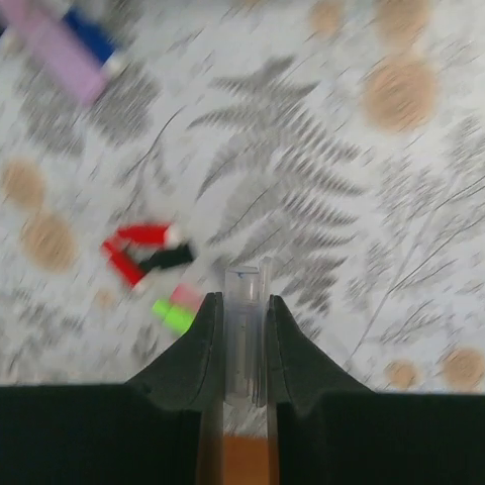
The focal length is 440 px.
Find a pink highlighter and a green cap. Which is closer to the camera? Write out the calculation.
Pink highlighter: at (65, 58), depth ≈ 23.9 cm
Green cap: at (177, 317), depth ≈ 28.2 cm
Depths: 23.9 < 28.2
Closer to the camera: pink highlighter
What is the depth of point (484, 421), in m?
0.032
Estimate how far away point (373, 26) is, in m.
0.230
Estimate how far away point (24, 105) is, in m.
0.266
